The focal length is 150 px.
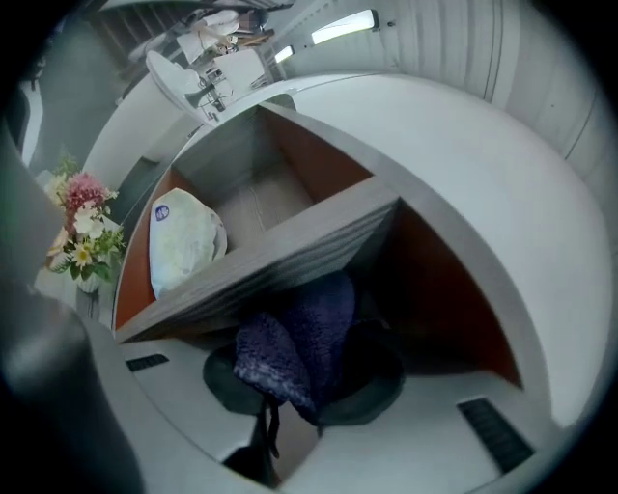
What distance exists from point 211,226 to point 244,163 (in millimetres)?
211

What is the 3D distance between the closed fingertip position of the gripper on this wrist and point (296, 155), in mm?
163

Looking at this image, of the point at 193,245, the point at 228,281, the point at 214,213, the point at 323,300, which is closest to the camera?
the point at 228,281

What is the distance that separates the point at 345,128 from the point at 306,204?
0.910 feet

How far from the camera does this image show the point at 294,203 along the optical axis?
235mm

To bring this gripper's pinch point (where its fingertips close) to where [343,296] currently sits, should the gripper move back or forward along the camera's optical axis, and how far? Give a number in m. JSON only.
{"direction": "back", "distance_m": 0.029}

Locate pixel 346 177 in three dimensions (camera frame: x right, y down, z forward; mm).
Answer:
(18, -35, 69)

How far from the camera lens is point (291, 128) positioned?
4.23 inches

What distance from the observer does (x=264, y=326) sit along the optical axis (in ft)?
0.210

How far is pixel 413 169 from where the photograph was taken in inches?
8.00

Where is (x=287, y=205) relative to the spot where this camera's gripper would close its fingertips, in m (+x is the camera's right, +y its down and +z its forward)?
(-0.030, -0.118, 0.131)

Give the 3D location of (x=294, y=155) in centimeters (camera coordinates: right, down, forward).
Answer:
(-2.0, -11.4, 16.9)

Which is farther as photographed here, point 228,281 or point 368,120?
point 368,120

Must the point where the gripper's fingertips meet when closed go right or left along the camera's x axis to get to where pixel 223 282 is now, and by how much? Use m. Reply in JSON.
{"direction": "left", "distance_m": 0.020}

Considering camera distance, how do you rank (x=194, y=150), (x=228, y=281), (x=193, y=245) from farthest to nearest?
(x=194, y=150) > (x=193, y=245) > (x=228, y=281)

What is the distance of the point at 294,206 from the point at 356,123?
12.89 inches

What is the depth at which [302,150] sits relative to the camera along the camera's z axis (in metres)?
0.117

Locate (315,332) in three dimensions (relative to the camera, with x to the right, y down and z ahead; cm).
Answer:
(0.3, 4.6, 6.9)

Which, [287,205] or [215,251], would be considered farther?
[287,205]

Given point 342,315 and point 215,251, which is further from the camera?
point 215,251

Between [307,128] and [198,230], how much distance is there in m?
0.145

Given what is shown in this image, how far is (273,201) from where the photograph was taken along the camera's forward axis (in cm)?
25.2

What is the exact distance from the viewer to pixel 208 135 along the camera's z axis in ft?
0.667

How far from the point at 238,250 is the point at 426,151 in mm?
359

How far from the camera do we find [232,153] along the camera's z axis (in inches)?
9.98

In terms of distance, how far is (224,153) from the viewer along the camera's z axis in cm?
24.6

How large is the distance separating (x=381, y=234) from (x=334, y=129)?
0.200 ft
